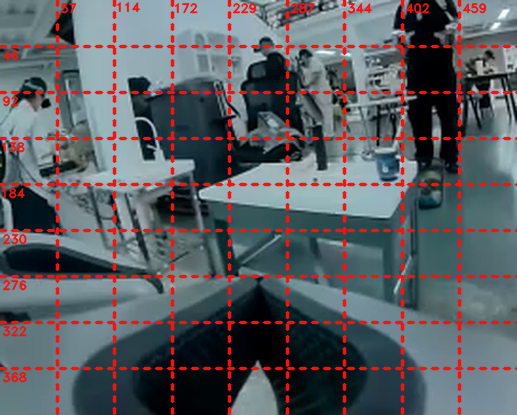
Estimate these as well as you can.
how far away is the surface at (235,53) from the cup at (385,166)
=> Close to 3.86 m.
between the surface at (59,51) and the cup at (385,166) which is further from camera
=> It would be the surface at (59,51).
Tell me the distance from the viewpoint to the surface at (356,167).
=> The depth is 1.03 m.
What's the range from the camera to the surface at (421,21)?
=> That's 1.66 m.
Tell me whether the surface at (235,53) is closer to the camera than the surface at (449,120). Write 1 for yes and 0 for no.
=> 0
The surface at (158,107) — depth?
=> The depth is 2.17 m.
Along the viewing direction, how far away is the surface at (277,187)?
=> It's roughly 1.04 m from the lens.
